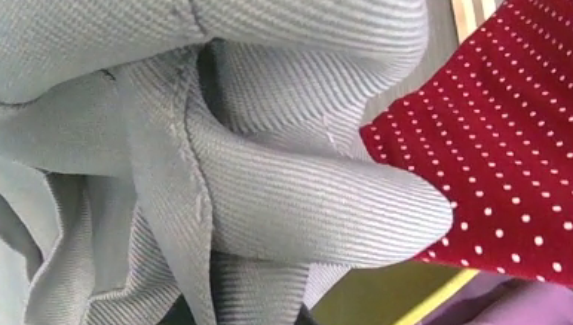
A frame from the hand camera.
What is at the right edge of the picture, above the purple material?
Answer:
Red fabric with white dots
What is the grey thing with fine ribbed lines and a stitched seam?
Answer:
It is a piece of ribbed grey cloth, possibly a garment.
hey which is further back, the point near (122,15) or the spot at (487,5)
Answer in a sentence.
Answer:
Of the pair the point near (122,15) and the spot at (487,5), the one farther out is the spot at (487,5).
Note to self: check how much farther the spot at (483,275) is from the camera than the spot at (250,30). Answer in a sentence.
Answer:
Taking the spot at (250,30) as the reference, the spot at (483,275) is farther away by 475 millimeters.
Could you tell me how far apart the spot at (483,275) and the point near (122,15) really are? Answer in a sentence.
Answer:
Going straight from the spot at (483,275) to the point near (122,15) covers 526 millimeters.
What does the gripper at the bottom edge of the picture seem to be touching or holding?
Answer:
Grey ribbed fabric
